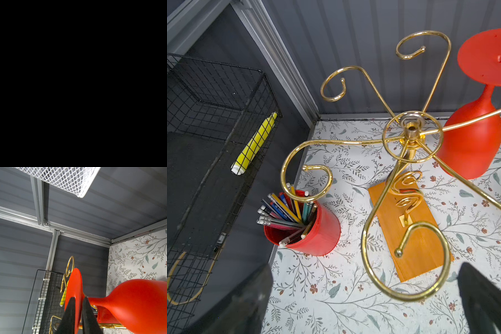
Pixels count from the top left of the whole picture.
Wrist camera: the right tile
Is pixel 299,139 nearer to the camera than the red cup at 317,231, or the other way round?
red cup at 317,231
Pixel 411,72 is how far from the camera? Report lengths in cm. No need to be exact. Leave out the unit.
48
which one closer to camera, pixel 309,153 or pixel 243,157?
pixel 243,157
